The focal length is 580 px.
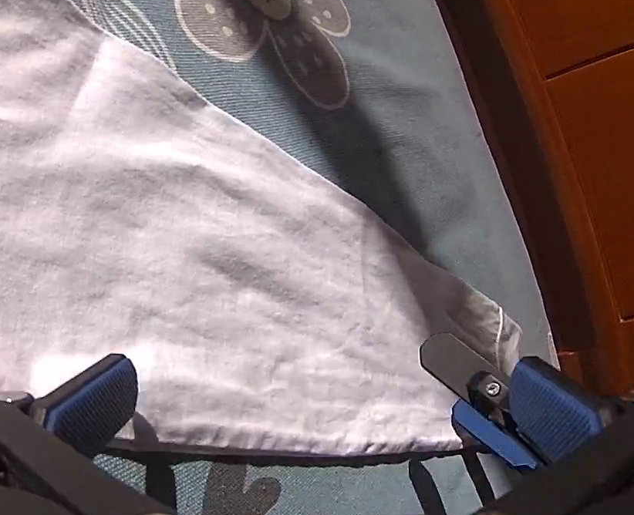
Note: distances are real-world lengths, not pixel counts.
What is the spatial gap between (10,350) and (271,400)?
106mm

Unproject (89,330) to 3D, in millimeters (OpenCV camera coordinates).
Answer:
(-66, 22, 156)

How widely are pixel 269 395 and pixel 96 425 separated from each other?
0.099 meters

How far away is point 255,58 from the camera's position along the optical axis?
26.8 cm

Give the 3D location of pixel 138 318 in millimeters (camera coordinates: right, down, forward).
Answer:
(-56, 20, 174)

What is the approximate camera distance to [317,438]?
22.8 cm

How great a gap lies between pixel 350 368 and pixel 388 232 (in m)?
0.090

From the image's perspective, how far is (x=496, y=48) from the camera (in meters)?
0.525

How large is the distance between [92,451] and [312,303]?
14.3 cm

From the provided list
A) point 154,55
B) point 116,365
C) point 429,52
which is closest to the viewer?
point 116,365

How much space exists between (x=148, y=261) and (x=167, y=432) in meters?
0.056

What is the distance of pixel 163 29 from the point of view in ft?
0.719

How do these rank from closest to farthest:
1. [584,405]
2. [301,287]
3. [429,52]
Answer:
[584,405] < [301,287] < [429,52]

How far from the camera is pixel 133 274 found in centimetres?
17.7

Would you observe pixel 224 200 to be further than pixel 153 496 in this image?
Yes

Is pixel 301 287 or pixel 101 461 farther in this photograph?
pixel 301 287

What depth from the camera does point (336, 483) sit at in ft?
0.771

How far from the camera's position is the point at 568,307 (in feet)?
1.799

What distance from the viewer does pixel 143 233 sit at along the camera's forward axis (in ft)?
0.607

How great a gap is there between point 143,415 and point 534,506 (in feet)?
0.425

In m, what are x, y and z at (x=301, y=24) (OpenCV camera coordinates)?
(-0.009, -0.133, 0.310)

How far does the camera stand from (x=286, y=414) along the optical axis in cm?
21.8

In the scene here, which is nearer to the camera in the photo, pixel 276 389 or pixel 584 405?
pixel 584 405
